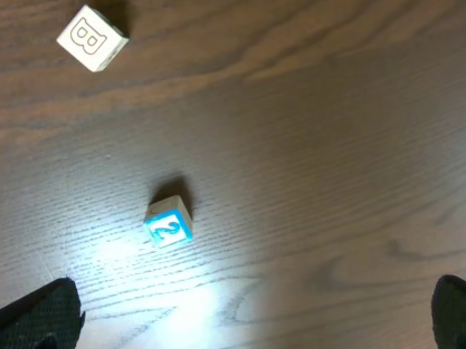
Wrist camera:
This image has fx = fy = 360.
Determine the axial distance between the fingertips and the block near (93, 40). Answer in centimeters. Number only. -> 17.5
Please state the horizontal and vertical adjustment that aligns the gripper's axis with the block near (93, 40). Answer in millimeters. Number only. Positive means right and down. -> [-103, -52]
